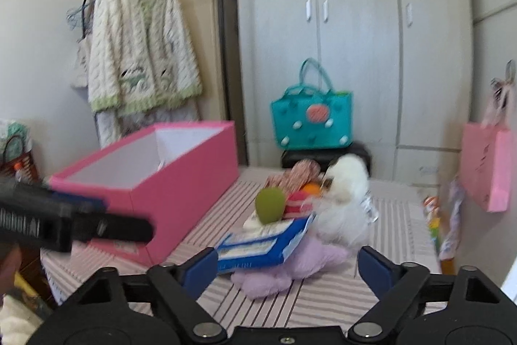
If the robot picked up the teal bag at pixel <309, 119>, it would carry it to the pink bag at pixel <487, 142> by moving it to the right in the frame.
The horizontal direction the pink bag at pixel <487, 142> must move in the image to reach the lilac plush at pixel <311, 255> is left.
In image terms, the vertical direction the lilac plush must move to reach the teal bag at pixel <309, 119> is up.
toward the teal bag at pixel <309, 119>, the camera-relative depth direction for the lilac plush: farther
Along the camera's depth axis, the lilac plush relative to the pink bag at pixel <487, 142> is closer.
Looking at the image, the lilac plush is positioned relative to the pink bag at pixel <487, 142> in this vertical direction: down.
